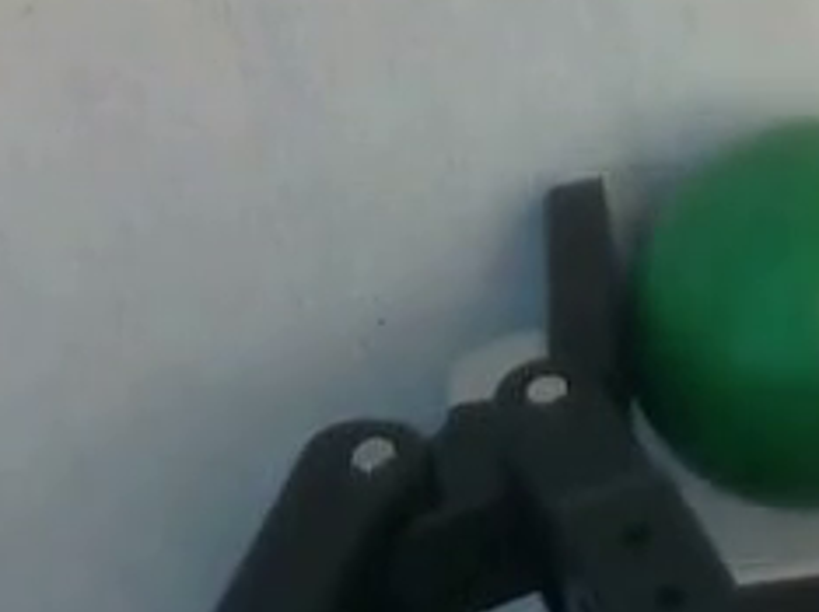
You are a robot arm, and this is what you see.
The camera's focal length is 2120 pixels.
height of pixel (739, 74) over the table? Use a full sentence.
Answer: Relative to the table, the height of pixel (739, 74) is 0 millimeters.
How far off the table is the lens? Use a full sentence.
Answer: The camera is 237 millimeters above the table.
